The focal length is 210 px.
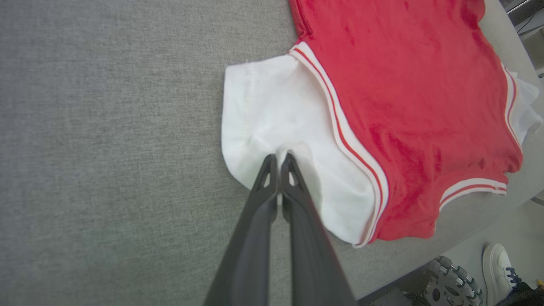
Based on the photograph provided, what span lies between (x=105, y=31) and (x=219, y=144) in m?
0.093

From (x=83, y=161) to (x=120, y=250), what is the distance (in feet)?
0.166

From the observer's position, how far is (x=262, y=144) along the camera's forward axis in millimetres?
129

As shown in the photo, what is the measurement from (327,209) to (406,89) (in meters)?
0.145

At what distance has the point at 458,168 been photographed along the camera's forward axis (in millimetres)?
210

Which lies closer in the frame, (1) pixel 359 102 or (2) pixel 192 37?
(2) pixel 192 37

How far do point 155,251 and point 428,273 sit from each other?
54.7cm

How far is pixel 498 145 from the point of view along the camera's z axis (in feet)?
0.818

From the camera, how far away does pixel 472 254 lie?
28.11 inches

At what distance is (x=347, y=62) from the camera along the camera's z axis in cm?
17.6

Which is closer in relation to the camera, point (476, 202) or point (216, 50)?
point (216, 50)

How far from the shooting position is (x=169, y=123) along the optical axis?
0.122 meters

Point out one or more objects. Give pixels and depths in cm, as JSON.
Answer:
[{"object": "white sleeve", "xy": [272, 106], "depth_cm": 13.9}]

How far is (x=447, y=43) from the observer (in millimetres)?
245

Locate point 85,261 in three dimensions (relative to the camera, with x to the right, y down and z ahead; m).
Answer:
(-0.094, 0.059, 0.101)

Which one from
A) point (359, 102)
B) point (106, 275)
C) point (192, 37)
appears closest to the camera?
point (106, 275)

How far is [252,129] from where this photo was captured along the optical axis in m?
0.132

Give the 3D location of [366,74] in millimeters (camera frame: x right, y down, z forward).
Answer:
(84, -63, 181)
